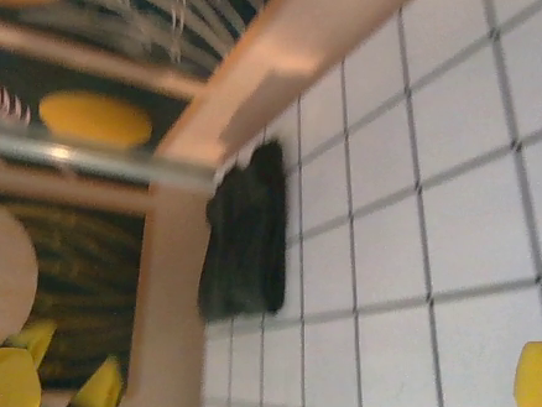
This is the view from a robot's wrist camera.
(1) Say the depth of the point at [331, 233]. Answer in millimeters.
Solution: About 553 mm from the camera.
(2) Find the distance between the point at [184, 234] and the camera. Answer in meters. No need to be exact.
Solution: 0.91 m from the camera.
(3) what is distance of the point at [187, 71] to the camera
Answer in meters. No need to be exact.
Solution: 0.66 m.
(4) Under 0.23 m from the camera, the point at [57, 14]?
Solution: No
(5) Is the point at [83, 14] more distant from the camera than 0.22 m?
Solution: Yes
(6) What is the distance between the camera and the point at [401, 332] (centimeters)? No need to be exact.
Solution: The depth is 43 cm.
